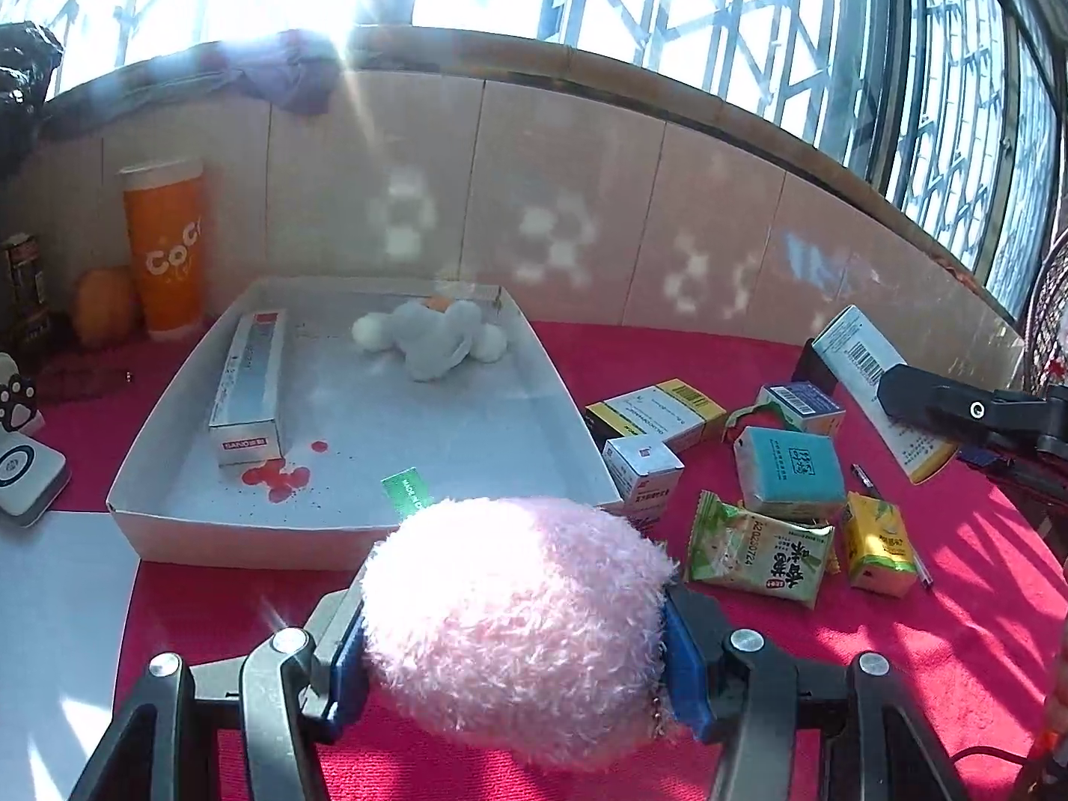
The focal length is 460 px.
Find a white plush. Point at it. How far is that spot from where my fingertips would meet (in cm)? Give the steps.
Where the fingertips would meet: pixel (517, 550), depth: about 13.1 cm
White plush: pixel (434, 339), depth: about 31.7 cm
Forward = object depth - fingertip depth = 31.7 - 13.1 = 18.6 cm
Right of the fingertips: about -5.9 cm
Down from the fingertips: about -9.8 cm
Distance = sqrt(forward^2 + right^2 + down^2) = sqrt(18.6^2 + (-5.9)^2 + (-9.8)^2) = 21.8 cm
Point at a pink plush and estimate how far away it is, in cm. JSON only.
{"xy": [513, 620], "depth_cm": 8.0}
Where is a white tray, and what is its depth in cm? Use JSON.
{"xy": [488, 430], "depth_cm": 31.2}
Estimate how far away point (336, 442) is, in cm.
27.5
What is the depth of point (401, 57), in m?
0.326
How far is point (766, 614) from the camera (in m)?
0.215
